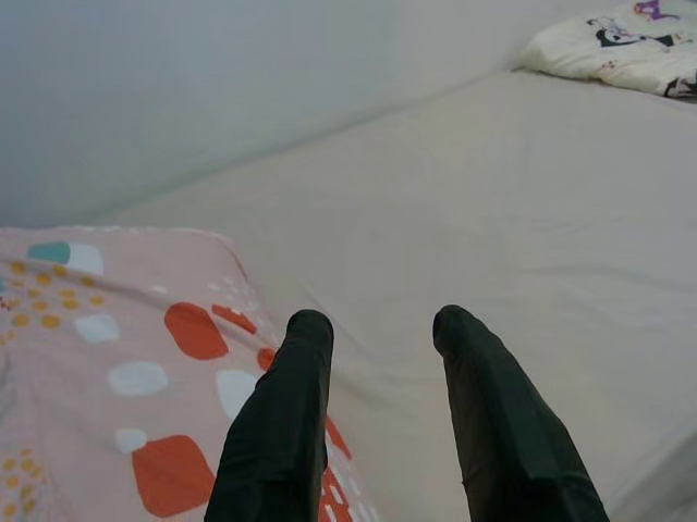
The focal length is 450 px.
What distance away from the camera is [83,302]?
0.404 metres

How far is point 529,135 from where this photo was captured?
88.2 cm

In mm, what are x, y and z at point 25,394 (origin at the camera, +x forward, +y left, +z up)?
(319, 236, -96)

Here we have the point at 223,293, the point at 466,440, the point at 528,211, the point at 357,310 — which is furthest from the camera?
the point at 528,211

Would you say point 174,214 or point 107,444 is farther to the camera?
point 174,214

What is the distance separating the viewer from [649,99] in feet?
3.121

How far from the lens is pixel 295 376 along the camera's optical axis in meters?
0.077

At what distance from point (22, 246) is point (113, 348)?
7.41 inches

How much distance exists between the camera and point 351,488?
0.355m

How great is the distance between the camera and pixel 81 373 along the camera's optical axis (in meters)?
0.342

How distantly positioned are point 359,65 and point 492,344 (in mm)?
957

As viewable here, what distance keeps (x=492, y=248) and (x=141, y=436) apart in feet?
1.651

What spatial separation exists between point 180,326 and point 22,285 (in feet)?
0.494

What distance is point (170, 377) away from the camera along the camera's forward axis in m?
0.361

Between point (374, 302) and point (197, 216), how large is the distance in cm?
38.2

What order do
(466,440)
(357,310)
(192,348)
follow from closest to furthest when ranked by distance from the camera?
(466,440), (192,348), (357,310)

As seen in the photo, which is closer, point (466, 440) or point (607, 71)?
point (466, 440)

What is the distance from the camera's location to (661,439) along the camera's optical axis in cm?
41.7

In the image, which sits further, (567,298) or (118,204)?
(118,204)

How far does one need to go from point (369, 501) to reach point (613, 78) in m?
1.070

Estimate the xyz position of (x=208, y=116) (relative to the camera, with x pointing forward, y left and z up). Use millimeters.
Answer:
(836, 272, 272)

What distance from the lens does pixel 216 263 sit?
546 mm

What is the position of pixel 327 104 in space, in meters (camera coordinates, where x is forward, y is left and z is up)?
(0.947, 0.055, 0.332)
